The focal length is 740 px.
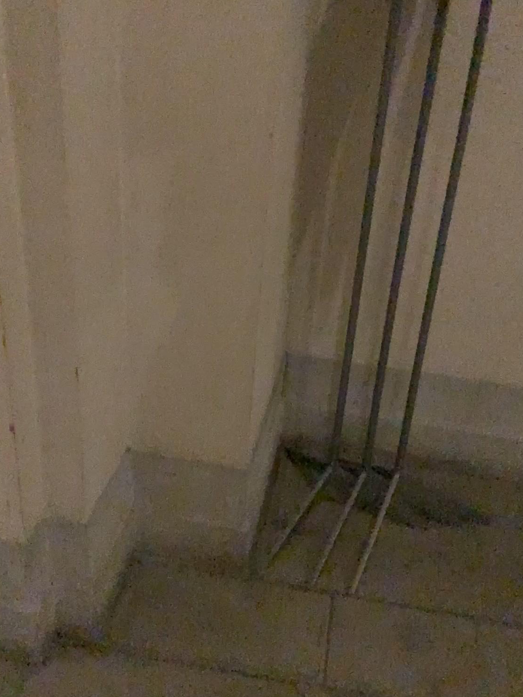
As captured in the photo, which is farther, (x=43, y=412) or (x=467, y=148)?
(x=467, y=148)

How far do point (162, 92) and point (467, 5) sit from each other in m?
0.87

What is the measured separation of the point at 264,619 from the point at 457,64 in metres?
1.45

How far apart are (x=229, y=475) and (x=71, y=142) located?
88cm

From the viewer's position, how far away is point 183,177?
1.46 m

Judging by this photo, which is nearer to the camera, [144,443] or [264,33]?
[264,33]

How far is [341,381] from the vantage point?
7.08 feet

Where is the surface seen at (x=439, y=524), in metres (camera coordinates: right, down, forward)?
(0.51, 0.51, 2.16)

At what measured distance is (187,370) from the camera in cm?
168

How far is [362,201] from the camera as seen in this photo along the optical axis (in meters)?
2.03

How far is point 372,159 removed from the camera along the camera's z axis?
195 cm

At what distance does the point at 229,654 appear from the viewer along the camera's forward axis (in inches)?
68.5

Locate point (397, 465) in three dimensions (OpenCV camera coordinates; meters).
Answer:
(0.39, 0.33, 2.13)

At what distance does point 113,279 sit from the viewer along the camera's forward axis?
1.55 meters

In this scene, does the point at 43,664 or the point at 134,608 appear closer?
the point at 43,664

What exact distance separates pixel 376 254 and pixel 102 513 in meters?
1.01

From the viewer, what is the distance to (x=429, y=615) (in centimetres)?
188

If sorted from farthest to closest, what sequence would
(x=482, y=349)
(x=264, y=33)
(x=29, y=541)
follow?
(x=482, y=349), (x=29, y=541), (x=264, y=33)

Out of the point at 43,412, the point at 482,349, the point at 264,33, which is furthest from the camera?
the point at 482,349

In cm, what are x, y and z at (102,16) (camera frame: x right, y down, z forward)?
(-28, -58, 128)

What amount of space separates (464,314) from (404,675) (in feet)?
3.21

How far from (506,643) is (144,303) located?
1.19 m

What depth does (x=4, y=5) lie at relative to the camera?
1085mm
